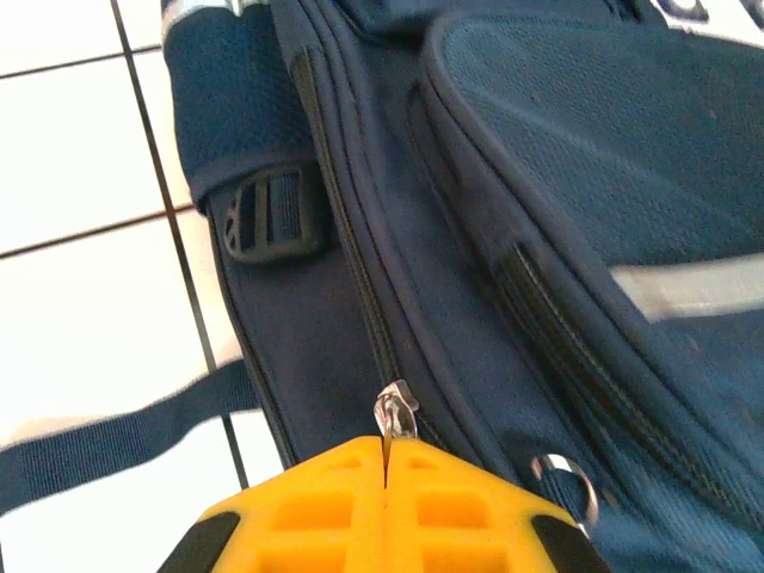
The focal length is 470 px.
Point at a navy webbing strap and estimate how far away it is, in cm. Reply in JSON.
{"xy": [109, 445], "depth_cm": 20.1}
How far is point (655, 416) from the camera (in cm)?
7.2
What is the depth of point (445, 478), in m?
0.074
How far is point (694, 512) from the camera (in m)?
0.076
